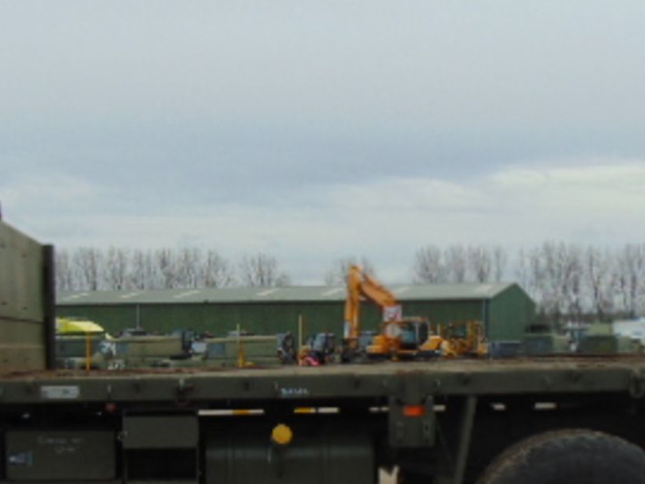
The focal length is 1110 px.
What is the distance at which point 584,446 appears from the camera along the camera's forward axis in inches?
230

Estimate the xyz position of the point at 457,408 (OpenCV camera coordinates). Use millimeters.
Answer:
(717, 894, 6019)

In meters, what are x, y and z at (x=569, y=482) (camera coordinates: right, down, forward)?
(1.26, 1.23, 5.80)

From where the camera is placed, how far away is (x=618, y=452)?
5838 millimetres

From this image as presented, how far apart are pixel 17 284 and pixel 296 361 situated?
495 cm

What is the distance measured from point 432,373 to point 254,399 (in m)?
0.94

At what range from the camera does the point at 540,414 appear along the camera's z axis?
633cm

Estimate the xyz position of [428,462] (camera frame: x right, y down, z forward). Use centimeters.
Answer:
(59, 123, 624)

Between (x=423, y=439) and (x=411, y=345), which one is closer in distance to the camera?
(x=423, y=439)

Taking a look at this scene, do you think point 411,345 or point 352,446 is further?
point 411,345

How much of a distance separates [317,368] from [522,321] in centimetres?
4965

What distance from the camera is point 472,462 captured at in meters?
6.37

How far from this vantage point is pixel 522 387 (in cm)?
578

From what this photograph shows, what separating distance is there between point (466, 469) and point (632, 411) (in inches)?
37.2

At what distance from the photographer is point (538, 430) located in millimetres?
6310

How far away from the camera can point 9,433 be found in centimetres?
590

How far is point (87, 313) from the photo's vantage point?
4932 cm

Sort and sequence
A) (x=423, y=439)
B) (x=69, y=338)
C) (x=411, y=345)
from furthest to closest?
(x=411, y=345)
(x=69, y=338)
(x=423, y=439)

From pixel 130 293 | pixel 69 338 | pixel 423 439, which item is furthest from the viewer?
pixel 130 293

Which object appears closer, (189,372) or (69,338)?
(189,372)

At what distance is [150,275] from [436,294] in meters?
29.8

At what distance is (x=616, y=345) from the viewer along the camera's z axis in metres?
13.3

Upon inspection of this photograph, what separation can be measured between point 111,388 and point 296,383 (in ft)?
3.13
